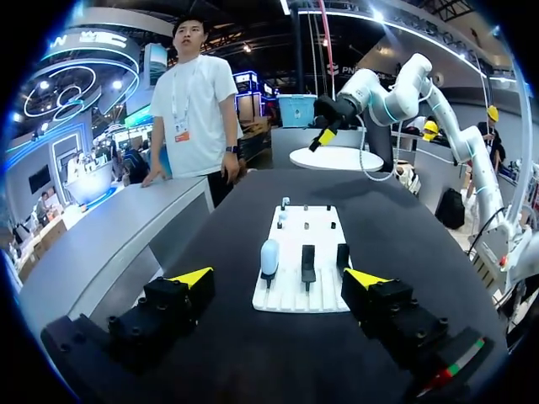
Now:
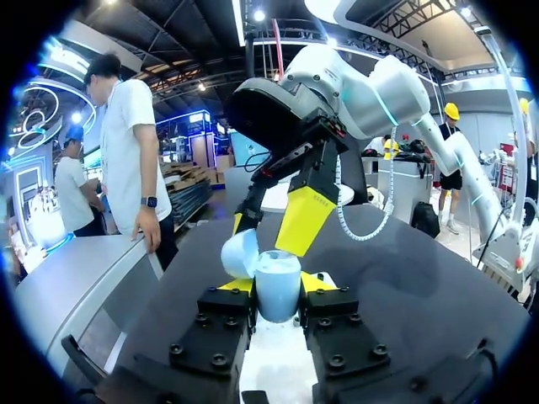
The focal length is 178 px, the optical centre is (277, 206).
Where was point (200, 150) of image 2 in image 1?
[246, 108]
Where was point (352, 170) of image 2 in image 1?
[384, 144]
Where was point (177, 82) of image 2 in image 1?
[220, 45]
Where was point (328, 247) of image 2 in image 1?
[341, 195]
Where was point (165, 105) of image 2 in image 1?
hidden
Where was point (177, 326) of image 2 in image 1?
[232, 226]
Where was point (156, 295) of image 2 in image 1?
[217, 212]
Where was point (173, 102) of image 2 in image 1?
hidden
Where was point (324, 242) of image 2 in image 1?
[340, 192]
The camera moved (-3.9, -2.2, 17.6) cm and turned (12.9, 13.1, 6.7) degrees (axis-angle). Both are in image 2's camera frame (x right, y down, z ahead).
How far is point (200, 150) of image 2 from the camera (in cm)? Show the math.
Same point in image 1: (246, 108)
Lens distortion: too large to triangulate
Estimated depth ≈ 499.8 cm
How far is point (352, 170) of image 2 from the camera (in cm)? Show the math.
Same point in image 1: (384, 144)
Lens distortion: too large to triangulate
Estimated depth ≈ 100.1 cm
